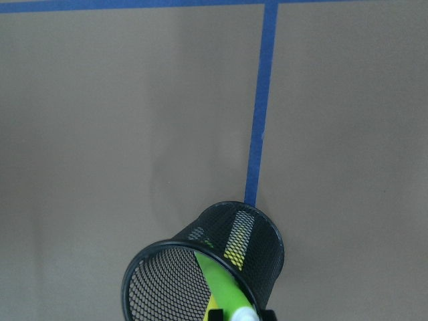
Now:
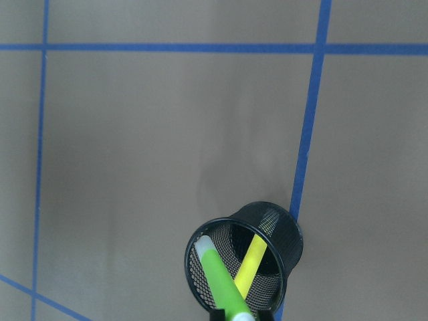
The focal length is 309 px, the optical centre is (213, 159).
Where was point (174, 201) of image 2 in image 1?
[106, 202]
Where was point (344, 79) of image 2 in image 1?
[305, 33]
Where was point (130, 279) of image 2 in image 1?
[65, 296]
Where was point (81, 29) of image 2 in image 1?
out of view
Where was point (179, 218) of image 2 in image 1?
[113, 222]
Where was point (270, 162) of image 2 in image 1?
[217, 149]
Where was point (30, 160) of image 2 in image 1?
out of view
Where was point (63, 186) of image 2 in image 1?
out of view
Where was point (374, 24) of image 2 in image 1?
out of view
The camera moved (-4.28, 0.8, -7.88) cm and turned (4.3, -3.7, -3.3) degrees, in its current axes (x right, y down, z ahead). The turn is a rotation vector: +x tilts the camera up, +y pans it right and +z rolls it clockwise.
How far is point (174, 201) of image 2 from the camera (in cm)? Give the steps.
Same point in image 1: (106, 202)
Lens distortion: small
Without the rotation = (106, 202) rotated by (-4.3, 3.7, 3.3) degrees = (124, 219)
Parallax in x = 124 - 174 = -50 px
Pixels from centre = 124 - 213 = -89 px
Depth = (focal length · move right - pixels from centre · move ahead) / parallax = (309 · (-4.28) - (-89) · (-7.88)) / (-50) = (-1322.52 - 701.32) / (-50) = -2023.84 / (-50) = 40.5 cm
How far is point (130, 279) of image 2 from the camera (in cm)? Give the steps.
Same point in image 1: (65, 296)
Lens distortion: small
Without the rotation = (65, 296) rotated by (-4.3, 3.7, 3.3) degrees = (76, 312)
Parallax in x = 76 - 130 = -54 px
Pixels from centre = 76 - 213 = -137 px
Depth = (focal length · move right - pixels from centre · move ahead) / parallax = (309 · (-4.28) - (-137) · (-7.88)) / (-54) = (-1322.52 - 1079.56) / (-54) = -2402.08 / (-54) = 44.5 cm
